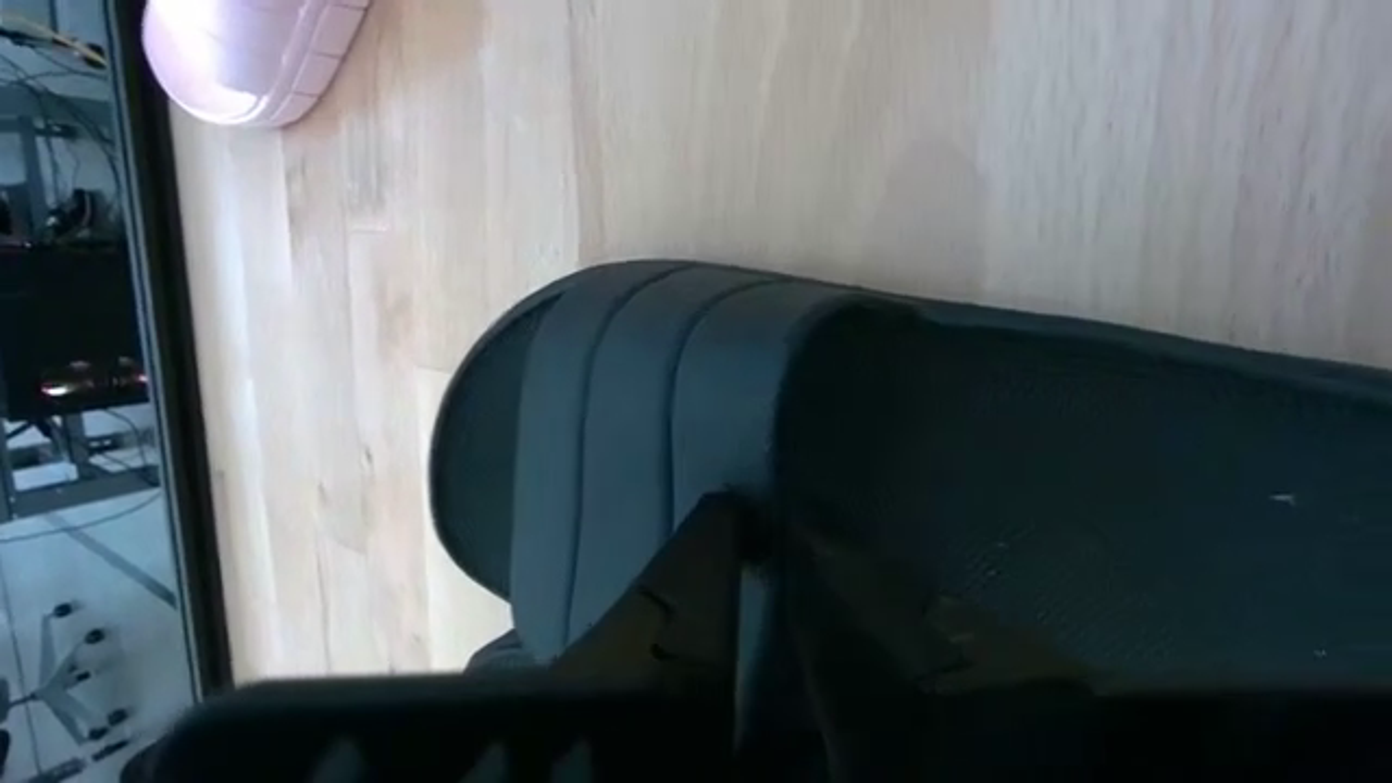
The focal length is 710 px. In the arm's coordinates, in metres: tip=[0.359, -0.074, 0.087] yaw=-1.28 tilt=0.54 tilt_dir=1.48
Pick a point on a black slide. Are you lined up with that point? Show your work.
Black slide: at (992, 477)
Where the gripper would land: (869, 448)
Gap right in the picture ≈ 0.025 m
Gap up in the picture ≈ -0.006 m
Picture right, in the arm's axes = (cos(yaw), sin(yaw)) = (cos(-1.28), sin(-1.28)) = (0.287, -0.958)
Picture up, in the arm's axes = (-sin(yaw), cos(yaw)) = (0.958, 0.287)
Move = gap right × picture right + gap up × picture up = 0.025 × (0.287, -0.958) + (-0.006) × (0.958, 0.287) = (0.001, -0.026) m
Goal = tip + move = (0.359, -0.074) + (0.001, -0.026) = (0.360, -0.100) m
Length of the move = √(0.001² + (-0.026)²) = 0.026 m
Lined up (within 0.02 m)? 0.026 ≥ 0.02, so no
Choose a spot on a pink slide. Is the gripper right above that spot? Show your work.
Pink slide: at (244, 55)
Where the gripper would land: (869, 448)
Gap right in the picture ≈ -0.260 m
Gap up in the picture ≈ 0.129 m
Picture right, in the arm's axes = (cos(yaw), sin(yaw)) = (cos(-1.28), sin(-1.28)) = (0.287, -0.958)
Picture up, in the arm's axes = (-sin(yaw), cos(yaw)) = (0.958, 0.287)
Move = gap right × picture right + gap up × picture up = -0.260 × (0.287, -0.958) + 0.129 × (0.958, 0.287) = (0.049, 0.286) m
Goal = tip + move = (0.359, -0.074) + (0.049, 0.286) = (0.408, 0.212) m
Length of the move = √(0.049² + 0.286²) = 0.290 m
Lined up (within 0.02 m)? 0.290 ≥ 0.02, so no
